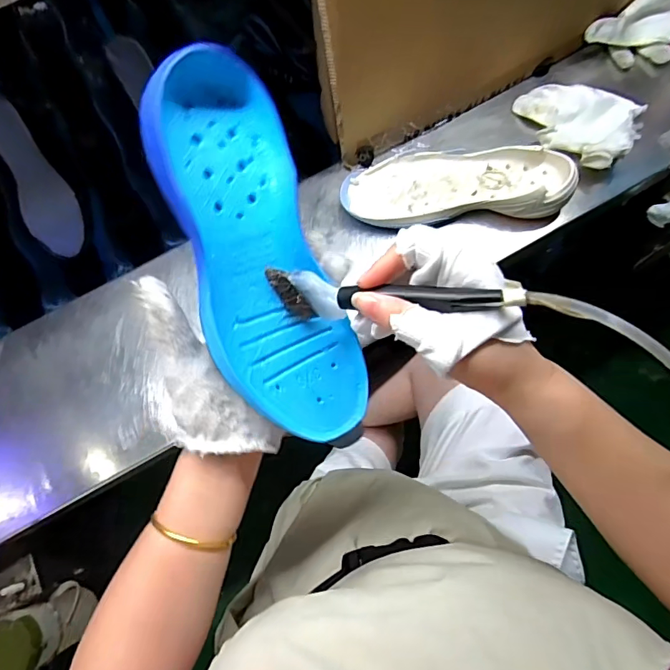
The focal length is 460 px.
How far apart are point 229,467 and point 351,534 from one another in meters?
0.15

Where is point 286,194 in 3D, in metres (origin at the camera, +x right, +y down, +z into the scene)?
(-0.033, -0.094, 0.310)

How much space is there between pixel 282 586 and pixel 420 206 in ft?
1.50

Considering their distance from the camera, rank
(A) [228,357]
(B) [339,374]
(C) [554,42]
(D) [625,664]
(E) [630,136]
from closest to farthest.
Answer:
(D) [625,664]
(A) [228,357]
(B) [339,374]
(E) [630,136]
(C) [554,42]

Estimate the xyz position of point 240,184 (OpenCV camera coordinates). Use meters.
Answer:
(-0.063, -0.100, 0.306)

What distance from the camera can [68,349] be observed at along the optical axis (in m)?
0.59

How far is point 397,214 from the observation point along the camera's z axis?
23.29 inches

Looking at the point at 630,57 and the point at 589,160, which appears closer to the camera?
the point at 589,160

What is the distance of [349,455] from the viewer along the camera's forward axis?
27.36 inches

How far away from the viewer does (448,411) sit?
593 mm

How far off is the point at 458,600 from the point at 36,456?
536mm

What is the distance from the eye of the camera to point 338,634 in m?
0.23

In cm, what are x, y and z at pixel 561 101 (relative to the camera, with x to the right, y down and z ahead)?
(30.4, -31.4, 61.8)

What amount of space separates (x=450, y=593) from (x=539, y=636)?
1.73 inches

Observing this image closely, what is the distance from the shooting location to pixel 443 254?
0.26m

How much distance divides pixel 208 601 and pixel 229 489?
0.08 metres

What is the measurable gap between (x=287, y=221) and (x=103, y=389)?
39.1cm

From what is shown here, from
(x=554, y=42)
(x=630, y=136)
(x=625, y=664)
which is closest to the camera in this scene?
(x=625, y=664)

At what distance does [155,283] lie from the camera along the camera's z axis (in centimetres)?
29.3

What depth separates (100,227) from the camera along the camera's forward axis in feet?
2.30

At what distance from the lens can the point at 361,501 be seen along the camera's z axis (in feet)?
1.47

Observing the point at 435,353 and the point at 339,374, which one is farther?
the point at 339,374

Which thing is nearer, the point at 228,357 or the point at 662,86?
the point at 228,357
